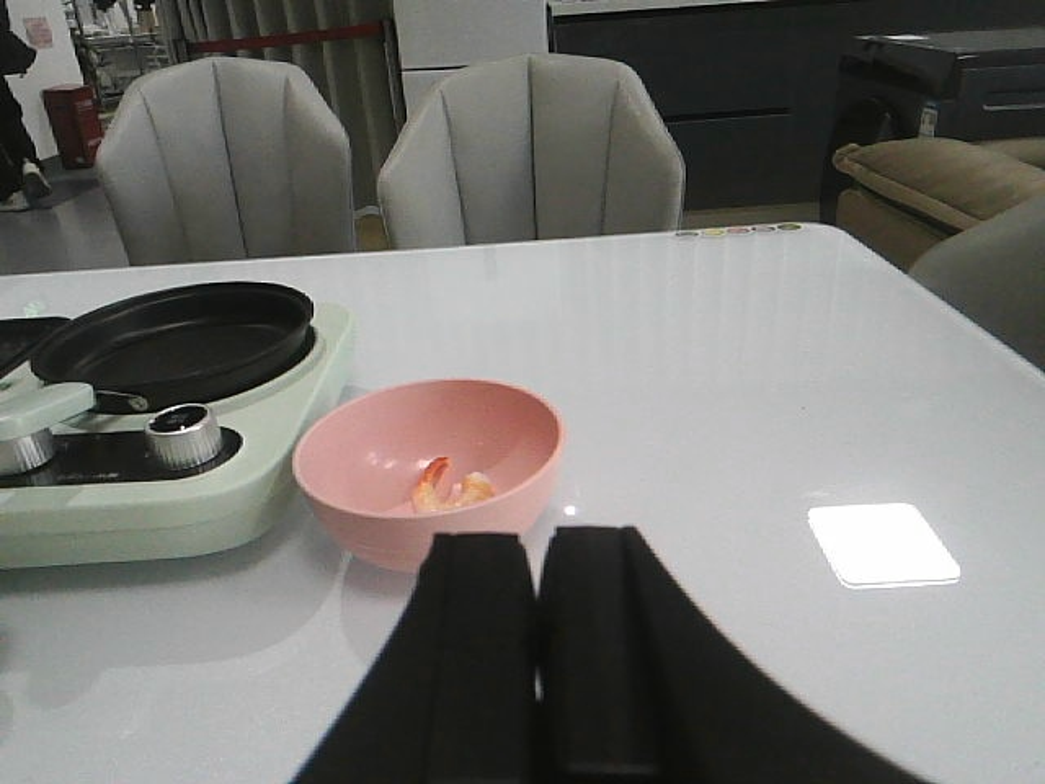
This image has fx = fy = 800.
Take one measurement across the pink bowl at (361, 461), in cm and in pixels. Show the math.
Real span: about 12.6 cm
Edges: (314, 510), (560, 421)
Apparent span = sqrt((560 - 314)^2 + (510 - 421)^2) = 262 px
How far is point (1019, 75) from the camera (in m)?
1.58
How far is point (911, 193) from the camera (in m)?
1.39
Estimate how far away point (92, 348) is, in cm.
52.2
